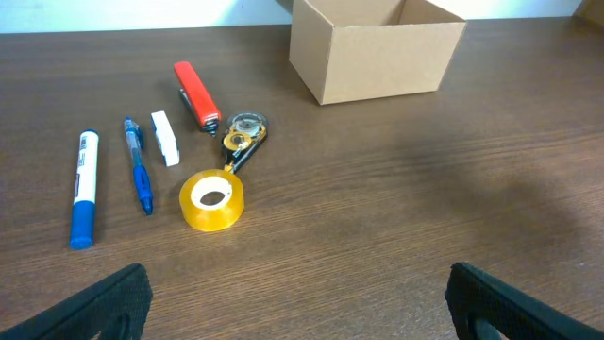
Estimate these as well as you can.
Q: Camera distance of the point at x=442, y=288? Round it.
A: Depth: 10 inches.
Q: Please verify whether the lens is less than 10 inches from the point at x=523, y=144. Answer yes or no.
A: no
Q: is the point at x=87, y=138 further away than 20 inches from cam
Answer yes or no.
A: no
Q: Compare the point at x=515, y=240 with the point at x=153, y=51: which one is closer to the camera?
A: The nearer one is the point at x=515, y=240.
Q: Need the farther of the point at x=112, y=28 and the point at x=201, y=230 from the camera.
A: The point at x=112, y=28, I'd say.
Q: dist the point at x=515, y=240 to the point at x=201, y=230? Round it.
A: 11 inches or so.
Q: How far is it from the point at x=87, y=138 over to the point at x=442, y=288? Round it.
A: They're about 14 inches apart.
